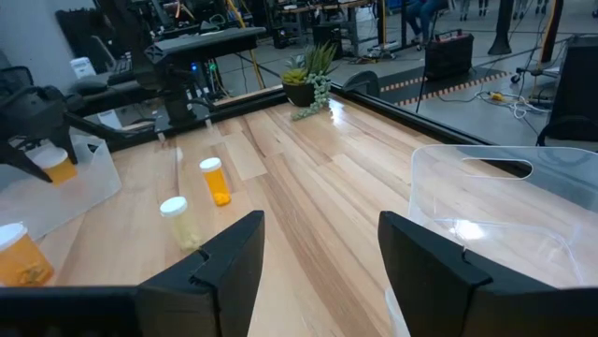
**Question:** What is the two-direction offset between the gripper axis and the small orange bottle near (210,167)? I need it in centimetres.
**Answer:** left: 11.8 centimetres, down: 7.1 centimetres

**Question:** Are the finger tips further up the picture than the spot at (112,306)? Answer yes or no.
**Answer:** yes

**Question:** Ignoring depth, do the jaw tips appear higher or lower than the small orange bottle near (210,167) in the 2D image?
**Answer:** lower

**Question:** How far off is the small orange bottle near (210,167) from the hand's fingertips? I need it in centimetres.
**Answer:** around 29.0 centimetres

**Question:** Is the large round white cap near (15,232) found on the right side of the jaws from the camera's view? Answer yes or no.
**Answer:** no

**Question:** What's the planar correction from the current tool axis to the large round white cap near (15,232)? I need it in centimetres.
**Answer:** left: 30.2 centimetres, down: 11.2 centimetres

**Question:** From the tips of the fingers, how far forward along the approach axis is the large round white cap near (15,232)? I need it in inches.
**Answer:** around 6.7 inches

